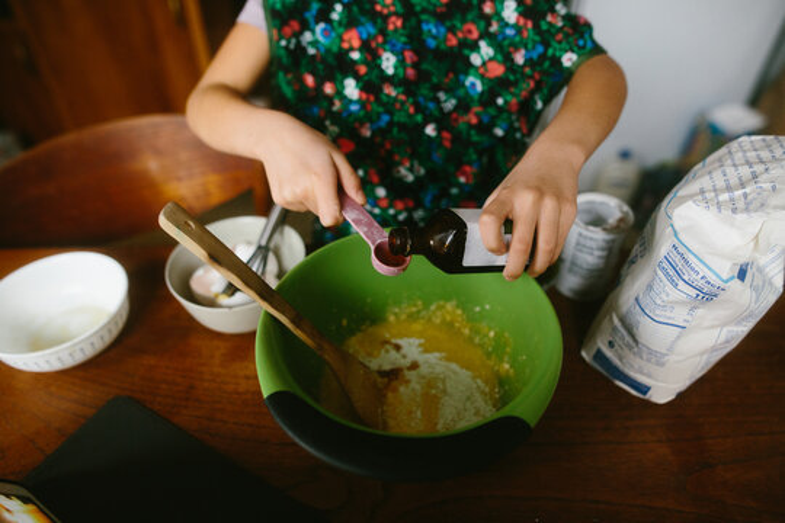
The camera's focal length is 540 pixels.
I want the one farther from the camera, the white ceramic bowl at (230, 237) or the paper flour bag.
=> the white ceramic bowl
I'm about to grab the glass bottle. How wide is it? In centimeters, please.
=> about 5 cm
What's the distance to the wooden spoon from the camera position? In centimeters, please.
=> about 42 cm
In this image, is the white ceramic bowl at (230, 237) narrower than 24 cm?
=> yes
how far between the paper flour bag at (695, 273) and the glass bottle at (449, 243)
In centimeters, please.
=> about 18 cm
